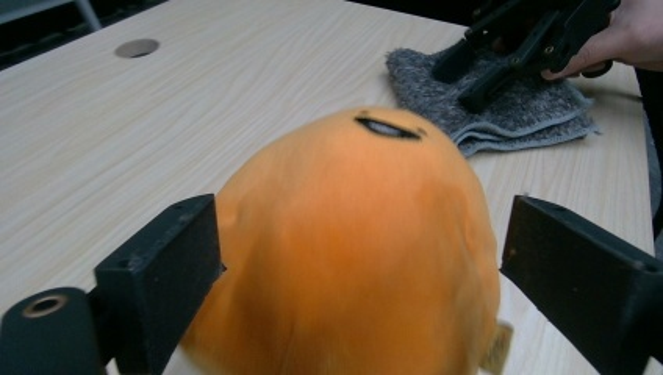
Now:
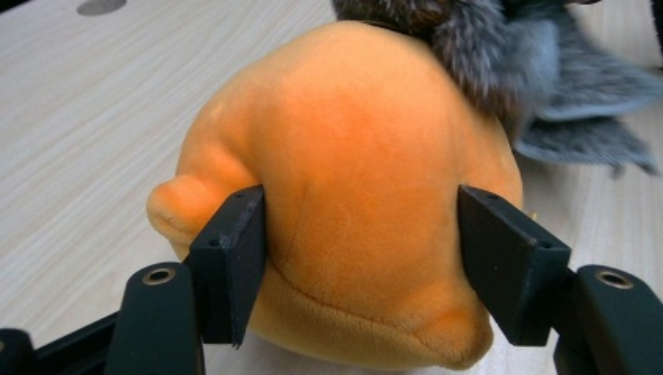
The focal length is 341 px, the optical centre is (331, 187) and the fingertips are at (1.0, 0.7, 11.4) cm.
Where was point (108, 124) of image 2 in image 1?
[137, 164]
